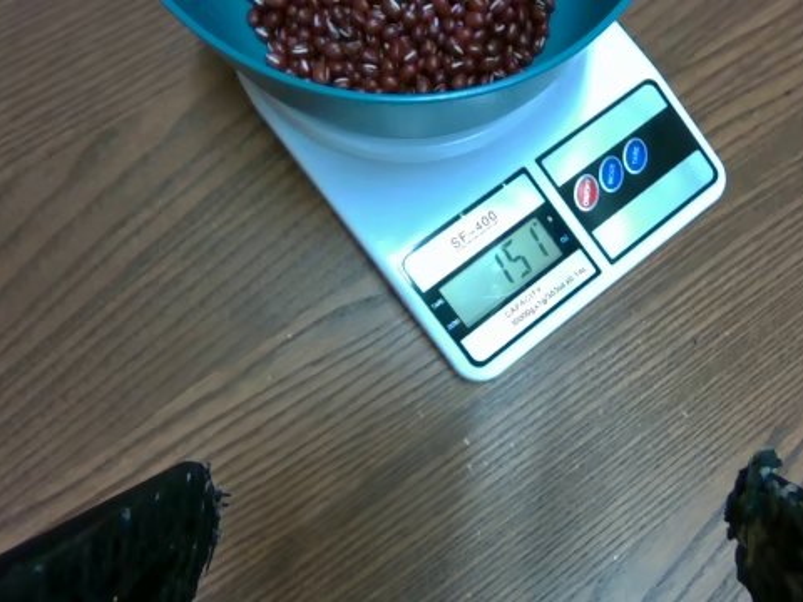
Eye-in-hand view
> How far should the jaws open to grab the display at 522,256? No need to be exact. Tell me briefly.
About 0.02 m, judging by the image.
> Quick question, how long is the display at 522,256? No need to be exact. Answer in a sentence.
That's around 0.05 m.
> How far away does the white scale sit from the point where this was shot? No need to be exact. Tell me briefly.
Depth: 0.23 m.
